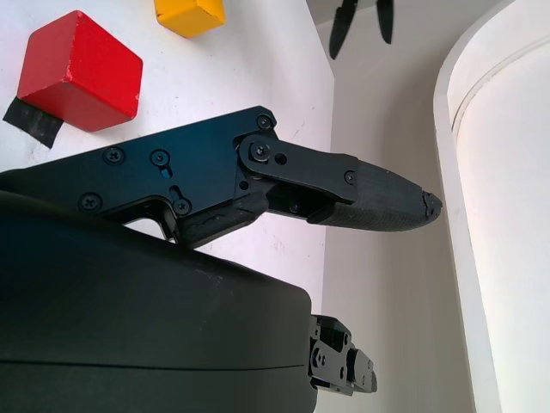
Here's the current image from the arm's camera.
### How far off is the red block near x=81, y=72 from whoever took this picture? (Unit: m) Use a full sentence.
The estimated depth of the red block near x=81, y=72 from the camera is 0.191 m.

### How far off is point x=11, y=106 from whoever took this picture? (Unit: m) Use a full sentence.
The estimated depth of point x=11, y=106 from the camera is 0.198 m.

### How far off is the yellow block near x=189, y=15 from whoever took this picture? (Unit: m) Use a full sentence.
The estimated depth of the yellow block near x=189, y=15 from the camera is 0.321 m.

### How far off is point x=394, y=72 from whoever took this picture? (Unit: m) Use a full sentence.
The estimated depth of point x=394, y=72 from the camera is 1.039 m.

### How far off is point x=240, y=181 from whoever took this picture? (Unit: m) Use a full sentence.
The estimated depth of point x=240, y=181 from the camera is 0.085 m.

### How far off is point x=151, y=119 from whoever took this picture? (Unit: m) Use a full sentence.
The estimated depth of point x=151, y=119 from the camera is 0.302 m.

